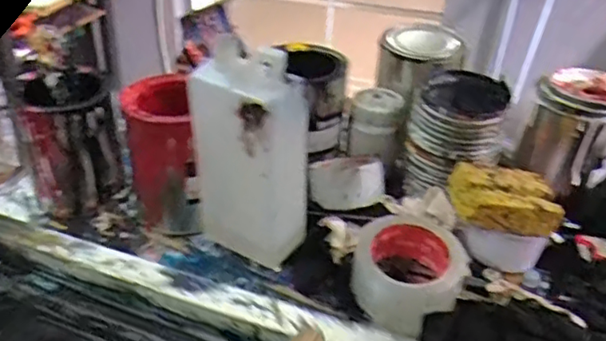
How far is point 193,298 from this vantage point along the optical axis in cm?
48.4

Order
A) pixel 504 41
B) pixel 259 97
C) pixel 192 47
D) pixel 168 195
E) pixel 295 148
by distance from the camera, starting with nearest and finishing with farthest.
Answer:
1. pixel 259 97
2. pixel 295 148
3. pixel 168 195
4. pixel 192 47
5. pixel 504 41

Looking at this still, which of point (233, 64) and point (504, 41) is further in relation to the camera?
point (504, 41)

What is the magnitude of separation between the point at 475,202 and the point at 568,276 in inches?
5.42

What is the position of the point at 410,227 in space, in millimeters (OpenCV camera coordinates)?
(106, 56, 586)

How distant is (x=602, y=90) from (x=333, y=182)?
1.001 ft

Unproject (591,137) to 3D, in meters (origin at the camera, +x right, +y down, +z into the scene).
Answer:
(0.315, -0.036, 0.655)

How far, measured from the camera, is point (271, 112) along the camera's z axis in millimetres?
506

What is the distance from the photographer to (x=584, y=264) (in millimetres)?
630

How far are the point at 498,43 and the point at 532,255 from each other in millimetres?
1584

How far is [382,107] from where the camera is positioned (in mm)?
708

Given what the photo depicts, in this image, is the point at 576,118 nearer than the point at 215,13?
Yes

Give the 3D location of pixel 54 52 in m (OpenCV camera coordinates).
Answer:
(-0.281, -0.134, 0.672)

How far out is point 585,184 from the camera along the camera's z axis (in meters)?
0.694

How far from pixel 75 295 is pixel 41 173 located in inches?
7.01

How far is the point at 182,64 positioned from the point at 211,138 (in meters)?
0.181

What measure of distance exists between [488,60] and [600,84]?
156.0 cm

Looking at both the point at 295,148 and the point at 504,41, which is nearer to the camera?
the point at 295,148

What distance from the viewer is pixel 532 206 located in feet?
1.908

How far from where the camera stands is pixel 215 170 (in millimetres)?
582

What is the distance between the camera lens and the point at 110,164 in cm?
67.9

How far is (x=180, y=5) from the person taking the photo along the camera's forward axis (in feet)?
7.290

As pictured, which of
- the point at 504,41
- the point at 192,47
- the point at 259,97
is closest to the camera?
the point at 259,97
